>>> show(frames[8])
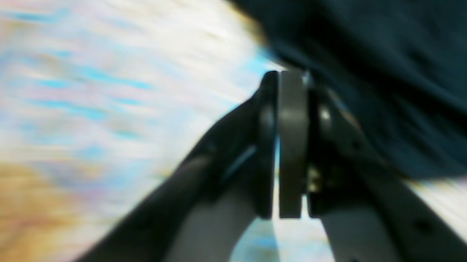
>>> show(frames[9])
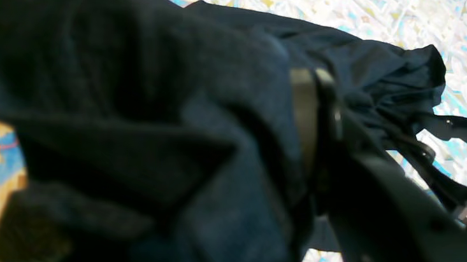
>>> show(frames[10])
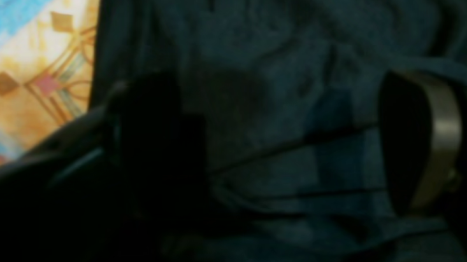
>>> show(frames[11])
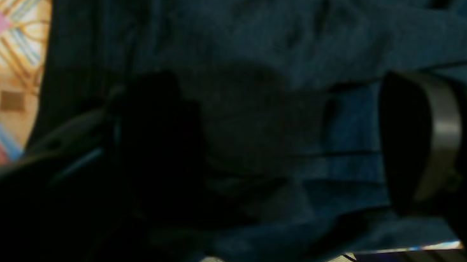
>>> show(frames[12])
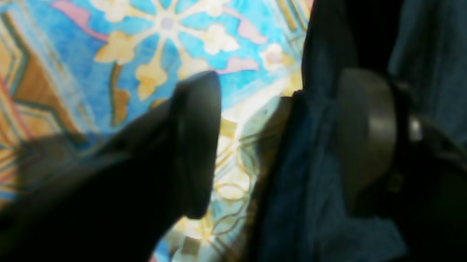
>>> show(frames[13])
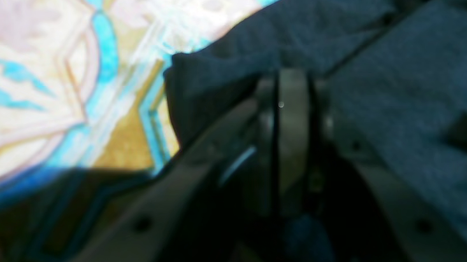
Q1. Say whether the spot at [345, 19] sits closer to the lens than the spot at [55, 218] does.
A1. No

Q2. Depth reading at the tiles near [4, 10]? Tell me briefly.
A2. Close to 105 millimetres.

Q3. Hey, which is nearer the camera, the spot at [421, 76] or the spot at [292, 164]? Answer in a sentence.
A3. The closer one is the spot at [292, 164].

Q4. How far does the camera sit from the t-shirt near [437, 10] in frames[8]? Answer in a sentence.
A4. It's about 211 millimetres away.

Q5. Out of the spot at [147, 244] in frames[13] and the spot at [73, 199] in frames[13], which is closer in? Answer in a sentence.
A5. The spot at [147, 244] in frames[13] is closer to the camera.

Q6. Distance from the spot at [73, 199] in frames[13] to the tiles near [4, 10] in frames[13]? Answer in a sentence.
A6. They're about 56 millimetres apart.

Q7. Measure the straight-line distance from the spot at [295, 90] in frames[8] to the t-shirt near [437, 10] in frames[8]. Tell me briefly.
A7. 179 millimetres or so.

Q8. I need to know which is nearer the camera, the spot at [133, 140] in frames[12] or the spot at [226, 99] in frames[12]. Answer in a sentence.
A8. The nearer one is the spot at [133, 140] in frames[12].

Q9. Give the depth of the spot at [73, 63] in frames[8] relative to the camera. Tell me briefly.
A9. Estimated at 202 millimetres.

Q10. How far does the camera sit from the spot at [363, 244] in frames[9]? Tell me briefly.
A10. 77 millimetres, roughly.

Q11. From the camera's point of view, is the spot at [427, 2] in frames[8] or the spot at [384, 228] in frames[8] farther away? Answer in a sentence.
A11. The spot at [427, 2] in frames[8], it's more distant.

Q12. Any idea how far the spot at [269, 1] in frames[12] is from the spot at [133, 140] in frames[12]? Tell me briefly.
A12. roughly 99 millimetres

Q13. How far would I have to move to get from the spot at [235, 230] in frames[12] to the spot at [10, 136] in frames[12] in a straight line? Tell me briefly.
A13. Close to 95 millimetres.

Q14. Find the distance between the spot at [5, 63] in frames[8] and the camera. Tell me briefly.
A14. 201 millimetres or so.

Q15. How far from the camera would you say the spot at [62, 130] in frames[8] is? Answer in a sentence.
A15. That's 193 millimetres.

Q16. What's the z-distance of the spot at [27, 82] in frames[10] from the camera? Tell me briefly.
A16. 153 millimetres, roughly.

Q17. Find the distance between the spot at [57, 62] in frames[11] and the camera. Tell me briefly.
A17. Roughly 134 millimetres from the viewpoint.

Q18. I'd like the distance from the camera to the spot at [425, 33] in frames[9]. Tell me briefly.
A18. Estimated at 479 millimetres.

